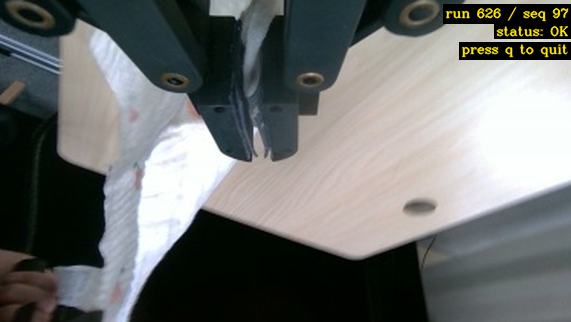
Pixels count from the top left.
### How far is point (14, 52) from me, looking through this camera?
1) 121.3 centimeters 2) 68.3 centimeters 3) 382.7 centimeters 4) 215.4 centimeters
1

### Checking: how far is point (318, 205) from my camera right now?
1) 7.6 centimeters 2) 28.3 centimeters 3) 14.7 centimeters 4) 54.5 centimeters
4

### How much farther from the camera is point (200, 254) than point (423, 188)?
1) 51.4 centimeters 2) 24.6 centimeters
1

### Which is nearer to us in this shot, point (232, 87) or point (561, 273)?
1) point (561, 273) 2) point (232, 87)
2

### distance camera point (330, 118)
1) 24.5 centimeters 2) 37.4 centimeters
2

